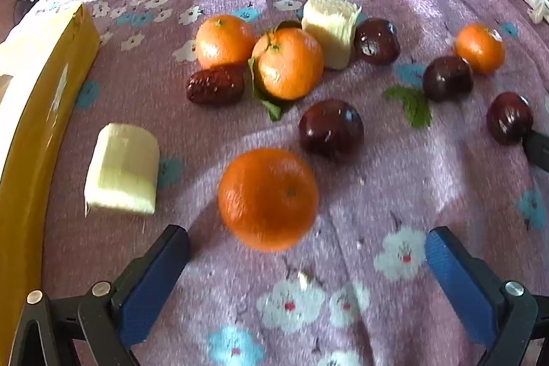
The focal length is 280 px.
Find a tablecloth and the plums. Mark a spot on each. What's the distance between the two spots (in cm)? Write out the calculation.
Tablecloth: at (401, 159), depth ≈ 12.8 cm
Plums: at (331, 127), depth ≈ 11.4 cm
Difference in the image plane ≈ 3.8 cm
Depth difference = 12.8 - 11.4 = 1.4 cm
Straight-line distance = √(difference in the image plane² + depth difference²) = √(3.8² + 1.4²) = 4.0 cm
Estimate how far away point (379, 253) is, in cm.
10.7
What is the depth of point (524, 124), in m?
0.116
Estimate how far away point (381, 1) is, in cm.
19.3
